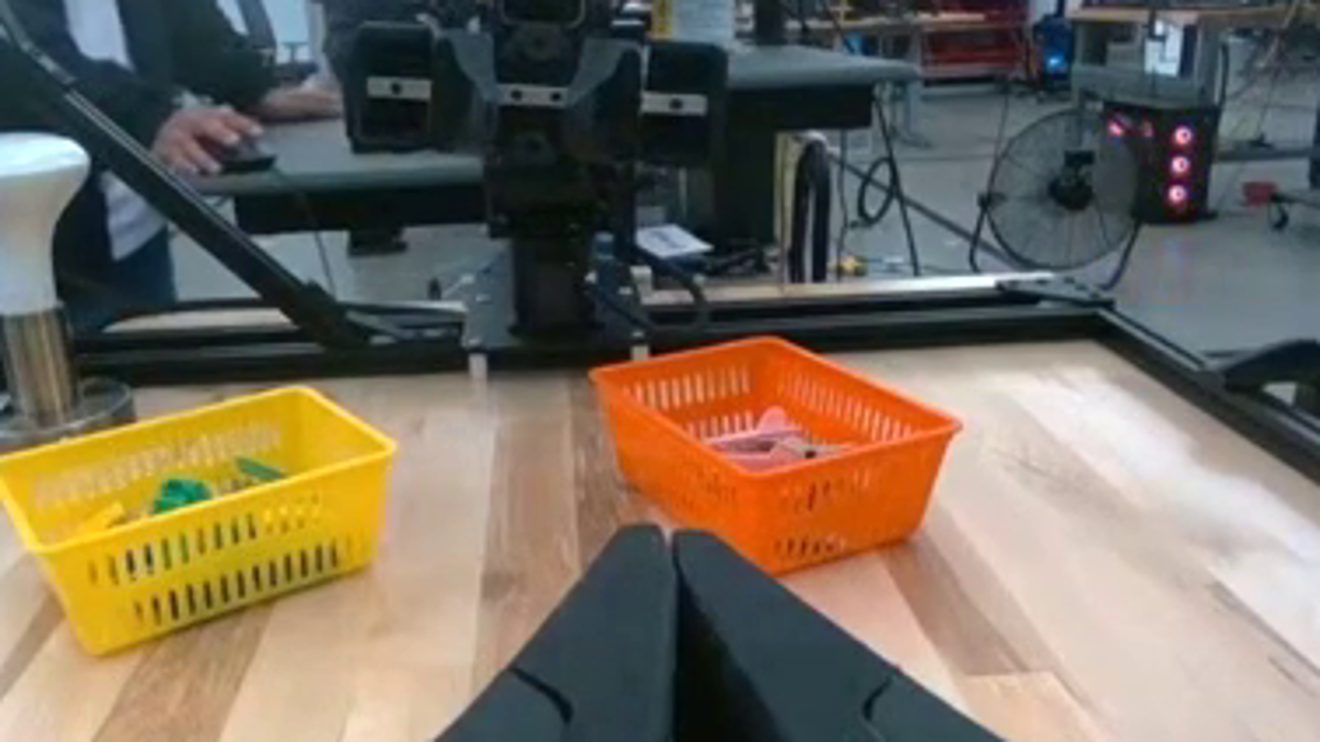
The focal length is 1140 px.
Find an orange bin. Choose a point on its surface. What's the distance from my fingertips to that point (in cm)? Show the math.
Where the fingertips would meet: pixel (671, 572), depth ≈ 10.9 cm
Orange bin: pixel (814, 512), depth ≈ 48.0 cm
Forward = object depth − fingertip depth = 48.0 − 10.9 = 37.1 cm
Right of the fingertips ≈ 9.6 cm
Down from the fingertips ≈ 3.8 cm
Straight-line distance = √(forward² + right² + down²) = √(37.1² + 9.6² + 3.8²) = 38.5 cm
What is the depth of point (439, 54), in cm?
56.3
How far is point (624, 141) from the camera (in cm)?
57.0
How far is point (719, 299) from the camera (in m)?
0.846
